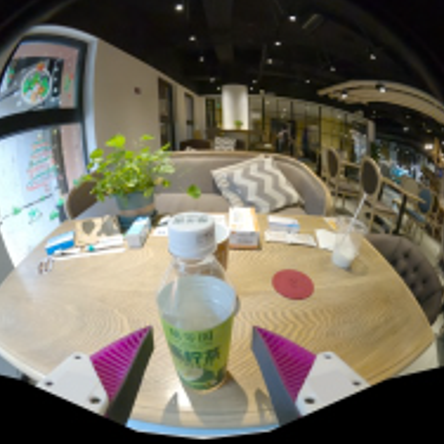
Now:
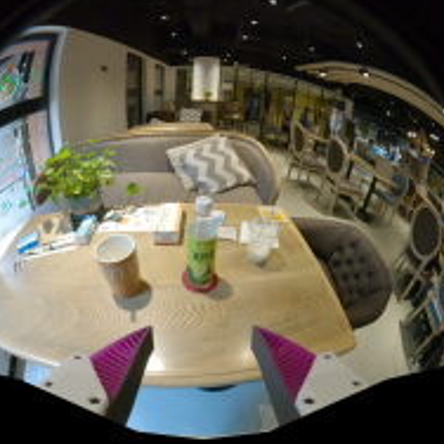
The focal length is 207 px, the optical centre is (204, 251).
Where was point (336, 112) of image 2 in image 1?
[359, 136]
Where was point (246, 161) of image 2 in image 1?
[293, 182]
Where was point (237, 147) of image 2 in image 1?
[283, 168]
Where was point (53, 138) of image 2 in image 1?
[88, 153]
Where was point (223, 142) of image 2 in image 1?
[269, 163]
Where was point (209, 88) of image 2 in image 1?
[239, 117]
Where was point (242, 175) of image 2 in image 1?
[291, 196]
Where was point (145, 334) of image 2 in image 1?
on the gripper
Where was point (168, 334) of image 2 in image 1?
hidden
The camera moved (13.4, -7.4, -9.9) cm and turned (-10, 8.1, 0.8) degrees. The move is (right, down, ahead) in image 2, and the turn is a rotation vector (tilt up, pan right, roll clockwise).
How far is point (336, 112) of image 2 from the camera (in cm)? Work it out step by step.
Match in image 1: (359, 136)
Lens distortion: too large to triangulate
Depth ≈ 406.8 cm
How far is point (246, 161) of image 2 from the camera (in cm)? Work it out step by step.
Match in image 1: (293, 182)
Lens distortion: too large to triangulate
Depth ≈ 139.9 cm
